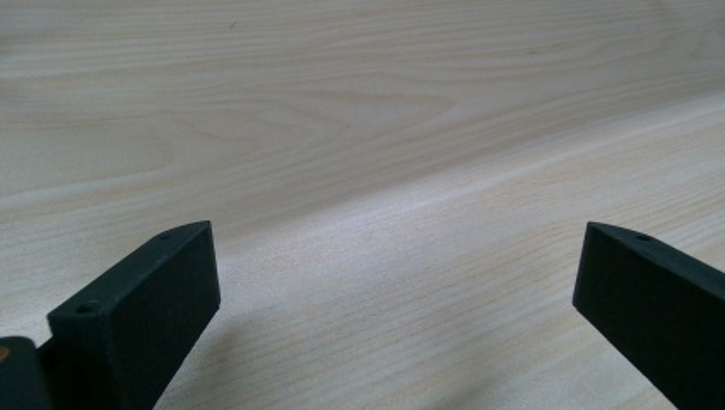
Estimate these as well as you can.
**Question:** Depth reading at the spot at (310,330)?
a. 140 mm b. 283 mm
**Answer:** a.

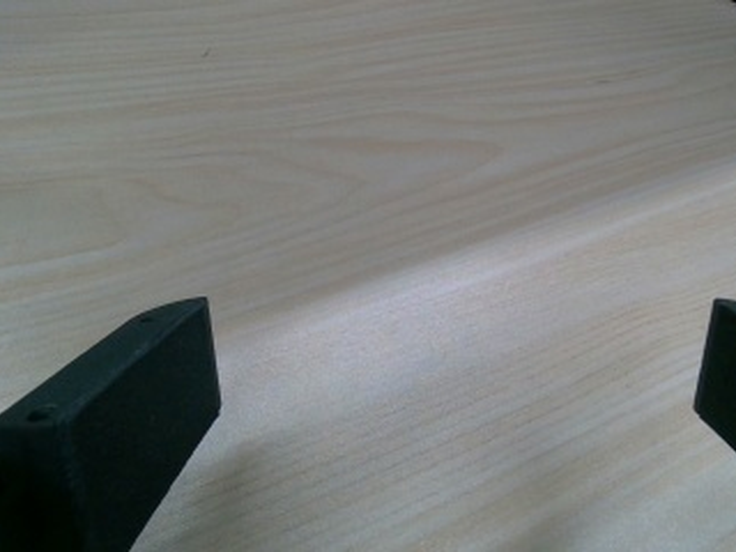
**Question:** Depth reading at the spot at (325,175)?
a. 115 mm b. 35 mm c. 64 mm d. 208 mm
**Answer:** d.

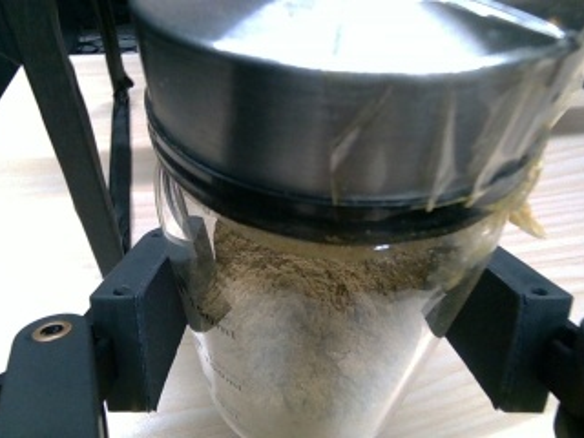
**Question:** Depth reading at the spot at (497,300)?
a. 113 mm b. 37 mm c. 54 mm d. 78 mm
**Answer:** d.

